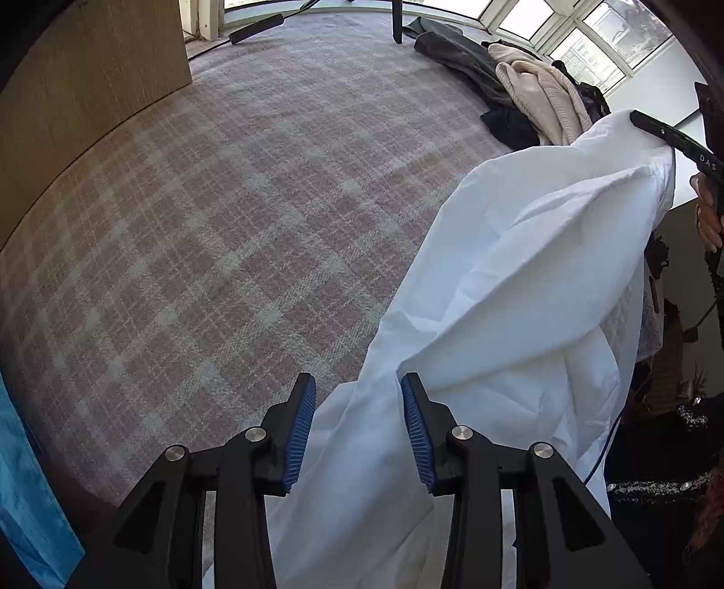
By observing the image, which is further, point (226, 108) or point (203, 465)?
point (226, 108)

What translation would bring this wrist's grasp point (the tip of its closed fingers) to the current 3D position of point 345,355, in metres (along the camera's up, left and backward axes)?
(0.006, 0.007, -0.026)

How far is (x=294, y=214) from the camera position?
16.9 centimetres

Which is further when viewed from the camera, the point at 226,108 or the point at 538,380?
the point at 226,108

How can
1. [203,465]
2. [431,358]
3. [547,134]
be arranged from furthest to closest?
[547,134]
[431,358]
[203,465]

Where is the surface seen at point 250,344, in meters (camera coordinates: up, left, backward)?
(-0.022, 0.059, -0.145)

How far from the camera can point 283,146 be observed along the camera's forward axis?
0.181 metres

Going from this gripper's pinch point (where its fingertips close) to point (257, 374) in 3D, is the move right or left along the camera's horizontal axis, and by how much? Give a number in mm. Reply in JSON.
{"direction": "left", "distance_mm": 54}

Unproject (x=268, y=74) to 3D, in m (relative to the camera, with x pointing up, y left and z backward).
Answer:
(0.236, 0.091, -0.201)

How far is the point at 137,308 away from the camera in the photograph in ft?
0.429

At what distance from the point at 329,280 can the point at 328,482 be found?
0.115 metres

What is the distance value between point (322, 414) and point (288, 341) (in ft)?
0.145

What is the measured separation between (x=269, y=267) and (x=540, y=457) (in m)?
0.159

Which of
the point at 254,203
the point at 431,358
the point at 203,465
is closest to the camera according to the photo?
the point at 203,465

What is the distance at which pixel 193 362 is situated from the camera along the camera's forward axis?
134 mm

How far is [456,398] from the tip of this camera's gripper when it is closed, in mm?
56

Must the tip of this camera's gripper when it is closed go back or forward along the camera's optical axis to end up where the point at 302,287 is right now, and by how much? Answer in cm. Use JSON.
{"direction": "forward", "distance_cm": 2.9}

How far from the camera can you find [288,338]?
151 mm

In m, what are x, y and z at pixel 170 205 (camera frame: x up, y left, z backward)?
(0.068, 0.127, -0.150)

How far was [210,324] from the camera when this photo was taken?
0.464 ft

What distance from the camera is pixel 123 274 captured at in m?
0.132

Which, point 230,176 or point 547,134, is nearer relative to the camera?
point 230,176

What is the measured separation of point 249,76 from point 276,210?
0.182m

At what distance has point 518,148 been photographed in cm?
25.7

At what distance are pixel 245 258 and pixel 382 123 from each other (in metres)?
0.171

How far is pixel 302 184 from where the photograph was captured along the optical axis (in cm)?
17.6

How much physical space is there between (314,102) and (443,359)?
0.772 feet
